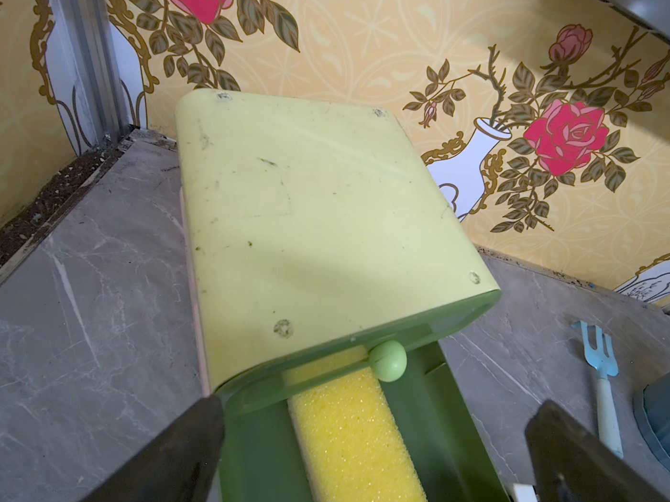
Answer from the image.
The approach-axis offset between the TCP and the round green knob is 8.9 cm.
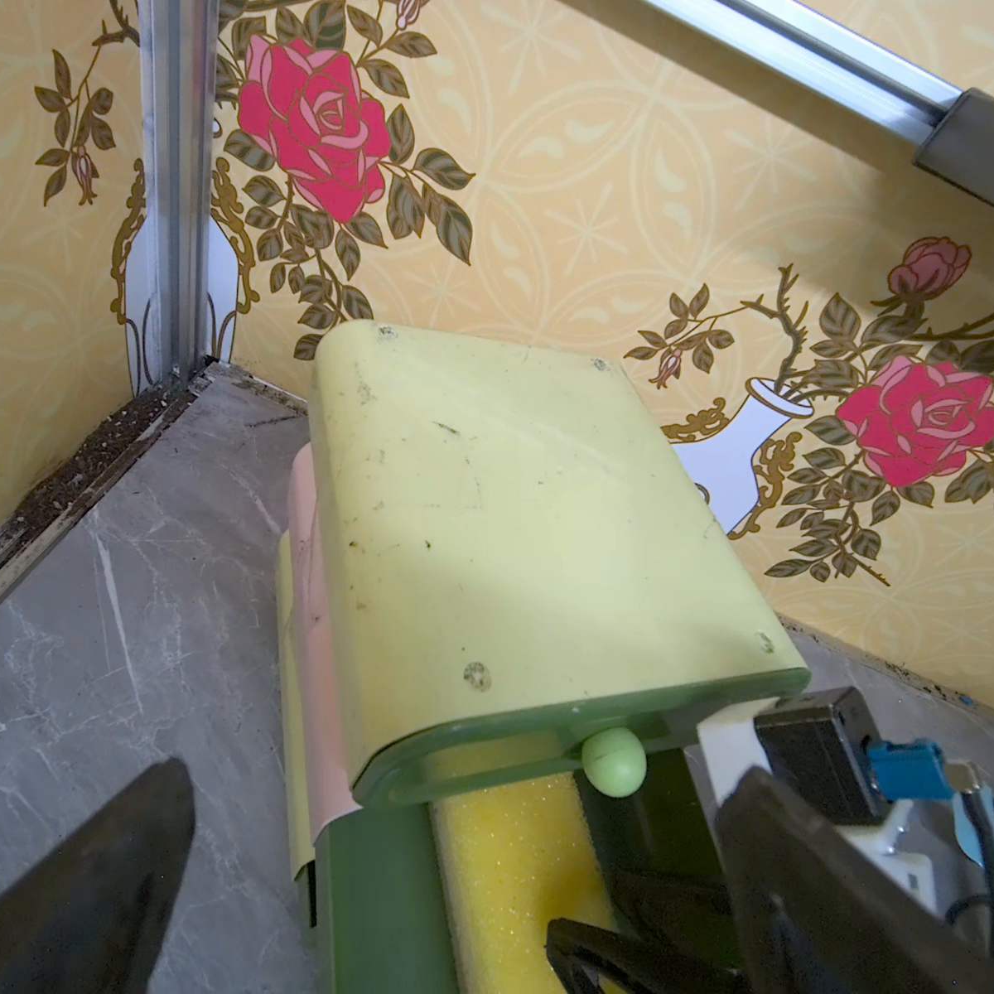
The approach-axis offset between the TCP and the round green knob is 8.4 cm.
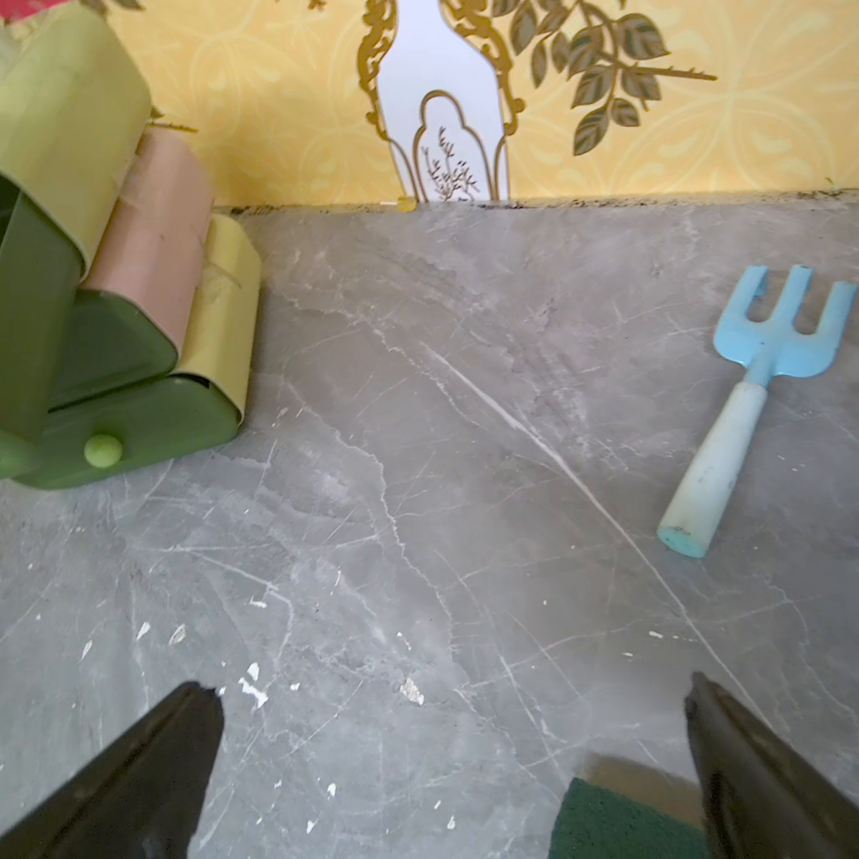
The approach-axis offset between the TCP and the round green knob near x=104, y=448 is 26.1 cm.
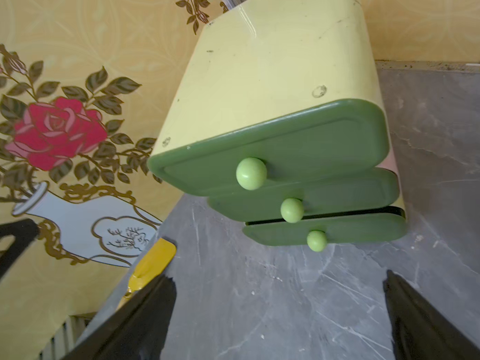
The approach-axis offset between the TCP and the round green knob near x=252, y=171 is 8.8 cm.
